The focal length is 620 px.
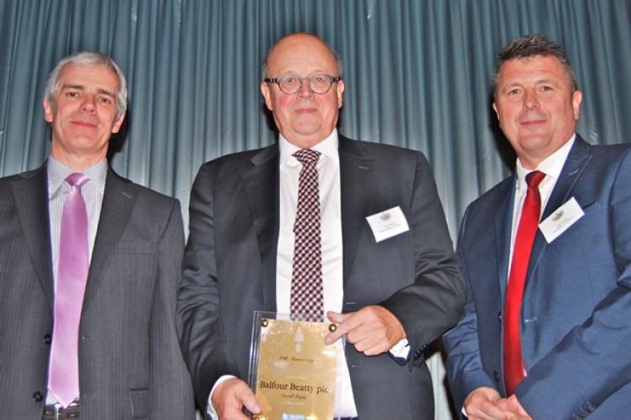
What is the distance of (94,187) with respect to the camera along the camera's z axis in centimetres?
275

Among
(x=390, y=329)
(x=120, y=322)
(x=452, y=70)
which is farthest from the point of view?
(x=452, y=70)

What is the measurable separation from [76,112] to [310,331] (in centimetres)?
160

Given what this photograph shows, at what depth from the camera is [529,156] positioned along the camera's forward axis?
9.05 ft

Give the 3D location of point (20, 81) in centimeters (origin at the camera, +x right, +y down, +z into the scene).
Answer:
(-186, -81, 391)

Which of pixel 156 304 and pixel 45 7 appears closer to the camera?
pixel 156 304

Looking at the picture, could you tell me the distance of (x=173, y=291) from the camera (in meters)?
2.59

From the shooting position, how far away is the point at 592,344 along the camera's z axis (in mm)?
2014

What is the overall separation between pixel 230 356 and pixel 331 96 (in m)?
1.15

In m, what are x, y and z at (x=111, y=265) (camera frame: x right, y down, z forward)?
(-0.83, 0.23, 2.51)

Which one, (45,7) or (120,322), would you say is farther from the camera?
(45,7)

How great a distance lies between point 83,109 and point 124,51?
128cm

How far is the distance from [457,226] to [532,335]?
1.57 m

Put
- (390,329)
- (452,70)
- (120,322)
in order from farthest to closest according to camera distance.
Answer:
(452,70), (120,322), (390,329)

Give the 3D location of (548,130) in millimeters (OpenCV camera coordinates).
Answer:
(997, -341, 2648)

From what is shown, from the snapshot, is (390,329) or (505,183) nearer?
(390,329)

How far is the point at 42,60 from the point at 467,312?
3.06 meters

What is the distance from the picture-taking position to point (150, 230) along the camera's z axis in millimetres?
2668

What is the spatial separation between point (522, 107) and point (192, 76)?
212 cm

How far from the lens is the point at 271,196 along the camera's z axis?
2.49m

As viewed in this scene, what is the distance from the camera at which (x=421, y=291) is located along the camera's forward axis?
2180 millimetres

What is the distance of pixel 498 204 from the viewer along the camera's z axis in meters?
2.79

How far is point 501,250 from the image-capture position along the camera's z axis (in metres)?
2.61
